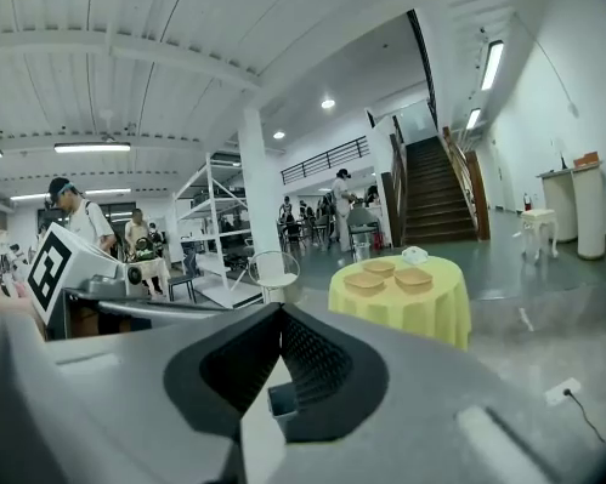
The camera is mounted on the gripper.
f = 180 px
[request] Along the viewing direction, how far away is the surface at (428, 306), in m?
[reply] 0.554 m
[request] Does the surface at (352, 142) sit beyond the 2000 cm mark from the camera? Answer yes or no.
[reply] No
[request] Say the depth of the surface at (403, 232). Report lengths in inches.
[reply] 122.5 in
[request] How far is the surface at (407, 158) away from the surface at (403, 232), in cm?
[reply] 336.0 cm
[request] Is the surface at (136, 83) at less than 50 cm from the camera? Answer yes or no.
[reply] No
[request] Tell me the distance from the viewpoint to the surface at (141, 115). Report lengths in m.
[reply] 1.649 m
